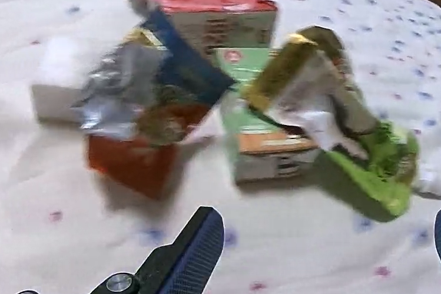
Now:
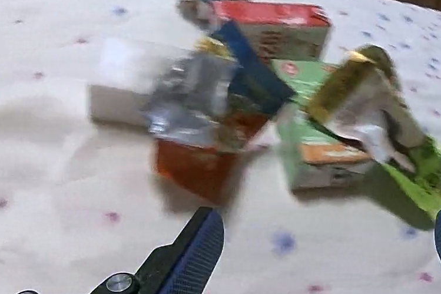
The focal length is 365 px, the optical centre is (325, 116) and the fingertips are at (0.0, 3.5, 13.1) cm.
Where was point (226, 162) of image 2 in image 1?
[165, 156]
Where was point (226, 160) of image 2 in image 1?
[165, 154]
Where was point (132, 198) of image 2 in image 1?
[76, 196]
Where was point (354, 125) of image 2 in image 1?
[296, 111]
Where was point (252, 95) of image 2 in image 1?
[188, 85]
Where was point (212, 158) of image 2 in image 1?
[149, 152]
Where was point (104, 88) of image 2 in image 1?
[45, 86]
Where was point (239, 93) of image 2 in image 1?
[171, 84]
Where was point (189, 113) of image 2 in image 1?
[125, 107]
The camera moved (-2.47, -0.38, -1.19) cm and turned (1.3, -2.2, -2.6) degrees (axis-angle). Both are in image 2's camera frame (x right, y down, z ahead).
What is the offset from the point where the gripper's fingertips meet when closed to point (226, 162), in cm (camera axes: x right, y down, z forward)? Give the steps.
Same point in image 1: (165, 156)
Lens distortion: too large to triangulate
Estimated depth ≈ 19.5 cm
Right of the camera ≈ -5.5 cm
Down from the camera ≈ 2.6 cm
From the fingertips = (right, down, depth) − fingertips = (-5.5, 2.6, 19.5) − (0.0, 3.5, 13.1) = (-5.5, -0.9, 6.4) cm
If I closed now, would that point be between the fingertips? no
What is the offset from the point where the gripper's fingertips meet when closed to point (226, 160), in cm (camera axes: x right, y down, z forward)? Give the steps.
Same point in image 1: (165, 154)
Lens distortion: too large to triangulate
Estimated depth ≈ 19.5 cm
Right of the camera ≈ -5.5 cm
Down from the camera ≈ 2.4 cm
From the fingertips = (right, down, depth) − fingertips = (-5.5, 2.4, 19.5) − (0.0, 3.5, 13.1) = (-5.5, -1.1, 6.4) cm
If I closed now, would that point be between the fingertips? no
